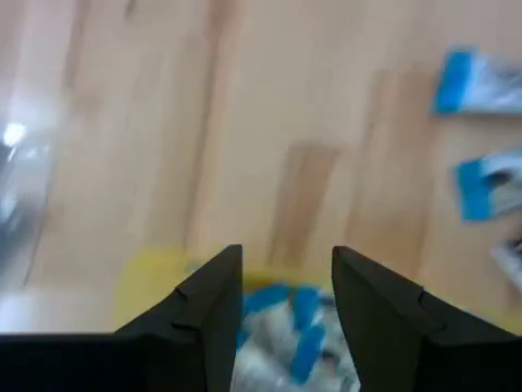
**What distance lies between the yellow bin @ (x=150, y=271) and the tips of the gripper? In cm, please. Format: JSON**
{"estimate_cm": 15.4}

